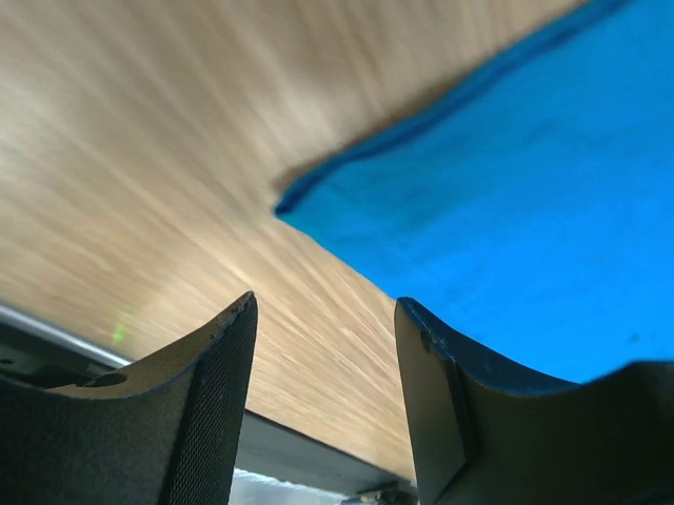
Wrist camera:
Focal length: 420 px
Point x=526, y=38 appears at a camera distance of 4.4 in.
Comparing point x=585, y=132 and point x=225, y=296, the smaller distance from the camera belongs to point x=585, y=132.
The distance from the camera to point x=559, y=74 comes out to 4.7 in.
Taking depth into account, point x=585, y=461 and point x=167, y=154 are 5.1 in apart.
Comparing how far point x=167, y=154 and point x=585, y=461 are from the camera, the farther is point x=167, y=154.
Along the camera's viewing axis, point x=325, y=95 is 4.7 in out.
